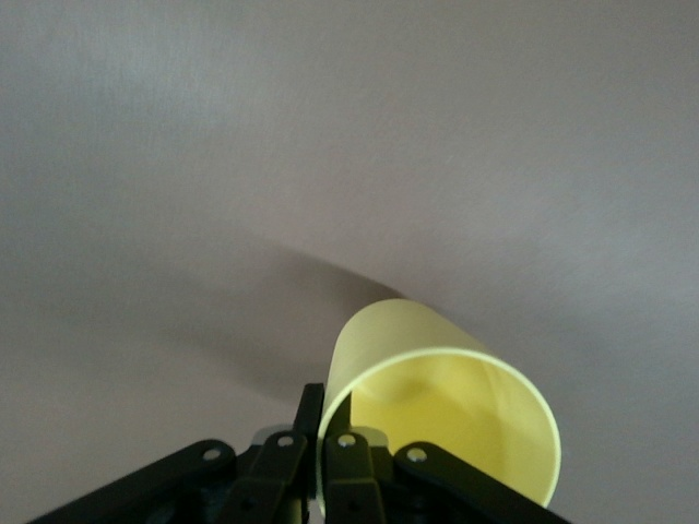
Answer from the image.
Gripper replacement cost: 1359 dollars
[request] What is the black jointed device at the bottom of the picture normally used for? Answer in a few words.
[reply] Gripping and holding objects
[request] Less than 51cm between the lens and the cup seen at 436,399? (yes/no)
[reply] Yes.
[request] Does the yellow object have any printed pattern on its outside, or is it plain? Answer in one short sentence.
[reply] The outside of the yellow object looks plain, with no printed pattern.
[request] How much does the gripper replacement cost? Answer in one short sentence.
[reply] The gripper replacement costs 1359 dollars.
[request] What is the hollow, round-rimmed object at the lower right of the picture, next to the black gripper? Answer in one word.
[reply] Cup
